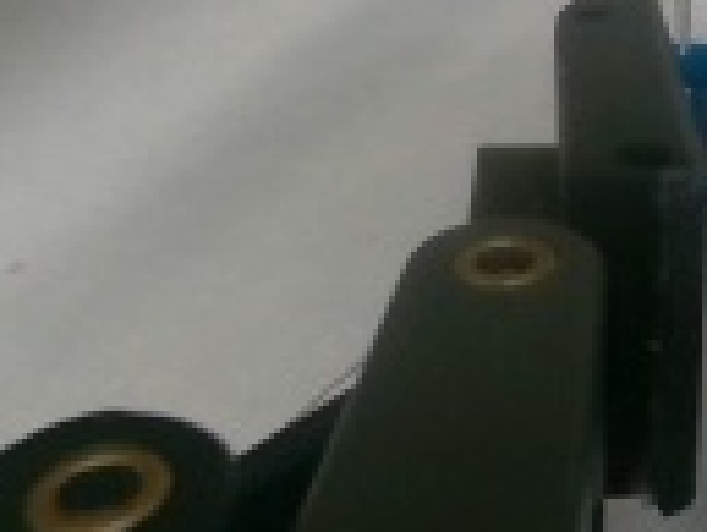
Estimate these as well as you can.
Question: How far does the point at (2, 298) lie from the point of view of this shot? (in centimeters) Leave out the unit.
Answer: 12.0

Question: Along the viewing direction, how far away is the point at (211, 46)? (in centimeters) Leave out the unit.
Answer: 12.2

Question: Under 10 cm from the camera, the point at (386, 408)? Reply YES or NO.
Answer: YES

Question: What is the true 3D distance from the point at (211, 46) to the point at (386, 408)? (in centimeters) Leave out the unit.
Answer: 6.4

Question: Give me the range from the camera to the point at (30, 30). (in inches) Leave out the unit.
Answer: 4.9

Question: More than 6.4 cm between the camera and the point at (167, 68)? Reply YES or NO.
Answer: YES

